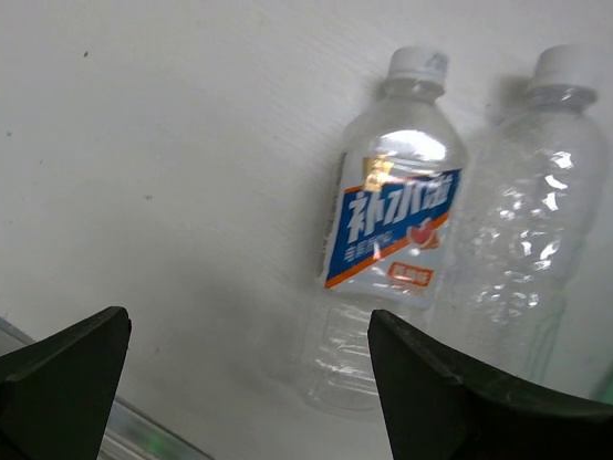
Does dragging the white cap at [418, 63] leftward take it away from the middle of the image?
no
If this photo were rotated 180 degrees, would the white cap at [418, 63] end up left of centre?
yes
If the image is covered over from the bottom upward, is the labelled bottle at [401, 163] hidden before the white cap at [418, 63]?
yes
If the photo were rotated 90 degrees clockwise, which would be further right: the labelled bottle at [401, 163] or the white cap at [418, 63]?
the white cap
